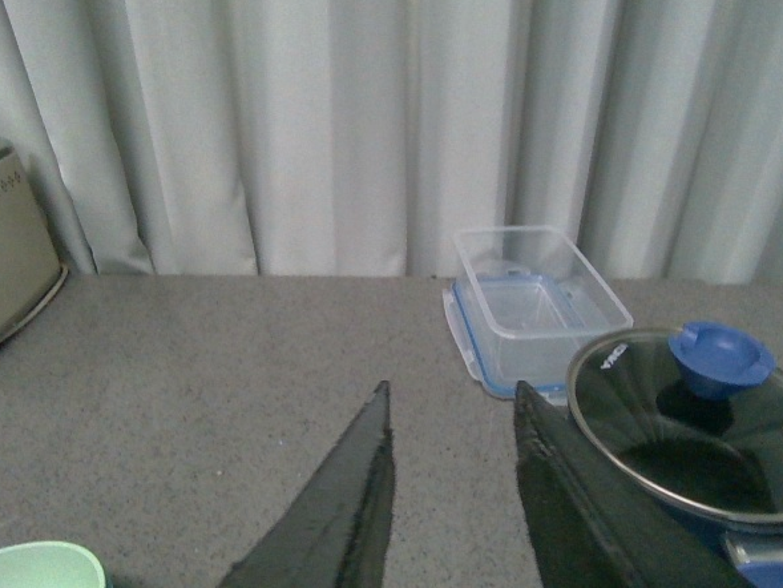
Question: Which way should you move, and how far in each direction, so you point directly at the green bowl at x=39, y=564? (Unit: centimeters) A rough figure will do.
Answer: 21 centimeters to the left; 22 centimeters down

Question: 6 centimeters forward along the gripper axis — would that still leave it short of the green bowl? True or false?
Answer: true

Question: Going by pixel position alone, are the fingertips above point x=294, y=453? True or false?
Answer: true

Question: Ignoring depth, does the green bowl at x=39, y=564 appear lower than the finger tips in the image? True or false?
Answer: true

